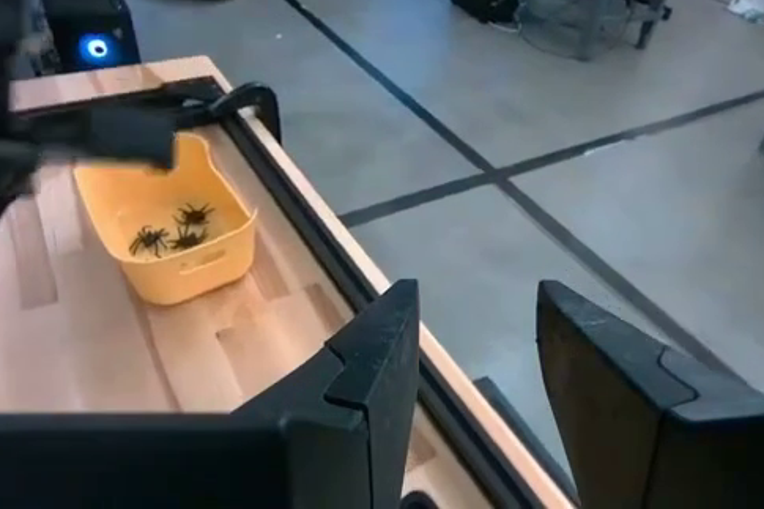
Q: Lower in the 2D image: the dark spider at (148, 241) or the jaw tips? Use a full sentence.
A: The jaw tips are lower in the 2D image.
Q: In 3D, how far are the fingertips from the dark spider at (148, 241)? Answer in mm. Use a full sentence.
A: Right now, the dark spider at (148, 241) is 409 millimetres from the gripper tips.
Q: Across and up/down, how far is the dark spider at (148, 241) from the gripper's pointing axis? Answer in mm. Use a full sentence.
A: It's 256 millimetres left and 111 millimetres down in the gripper's frame.
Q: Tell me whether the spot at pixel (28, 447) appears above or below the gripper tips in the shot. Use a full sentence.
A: In the shot, the spot at pixel (28, 447) is below the gripper tips.
